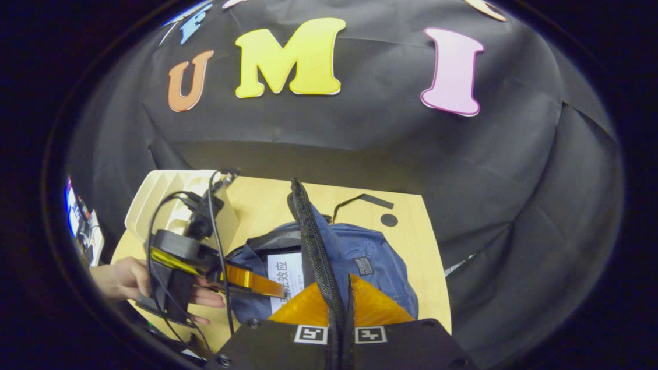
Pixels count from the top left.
The camera is separated from pixel (404, 138) by 51.4 centimeters.
Pixel (415, 275) appears at a camera distance of 39.3 centimeters.
Of the pair pixel (403, 165) and pixel (443, 125), the one farther out is pixel (403, 165).
